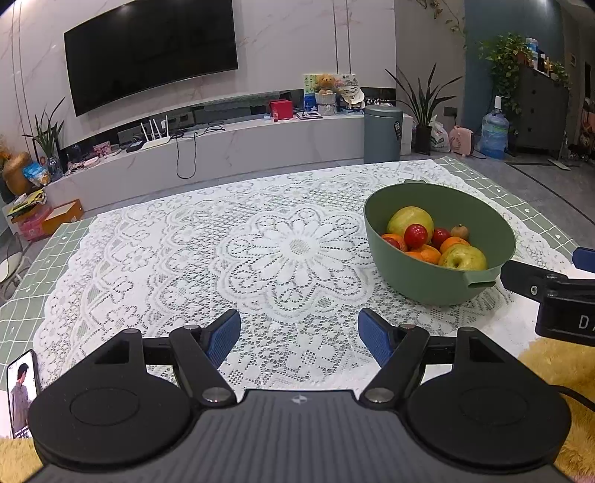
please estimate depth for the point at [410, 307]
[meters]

0.301 m

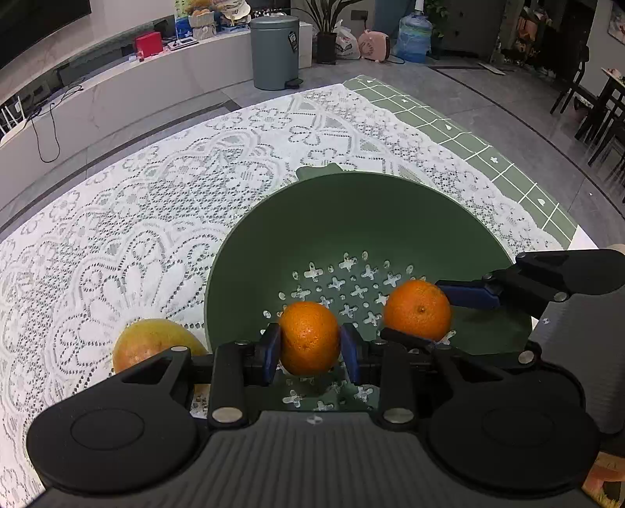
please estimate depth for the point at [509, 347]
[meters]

0.150 m

